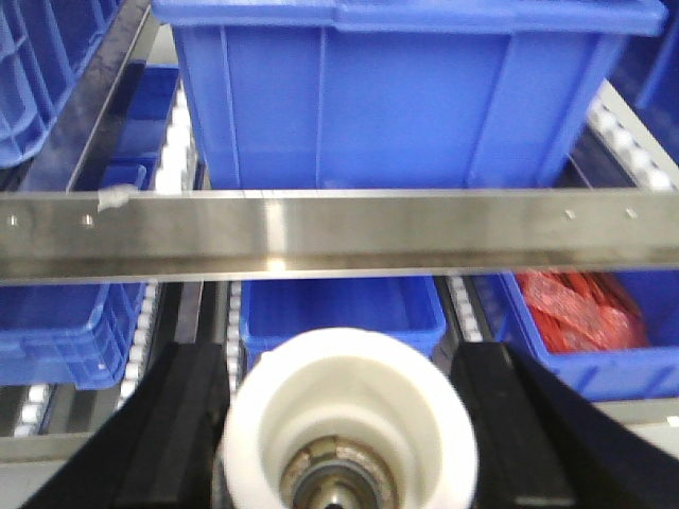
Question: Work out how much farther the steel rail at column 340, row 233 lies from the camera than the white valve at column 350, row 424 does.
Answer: 13.6 in.

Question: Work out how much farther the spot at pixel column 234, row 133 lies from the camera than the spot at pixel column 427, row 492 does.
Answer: 12.9 in.

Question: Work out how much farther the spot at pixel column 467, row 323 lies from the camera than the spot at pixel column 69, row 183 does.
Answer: 21.8 in.

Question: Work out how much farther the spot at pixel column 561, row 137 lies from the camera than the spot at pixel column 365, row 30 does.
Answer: 4.2 in.

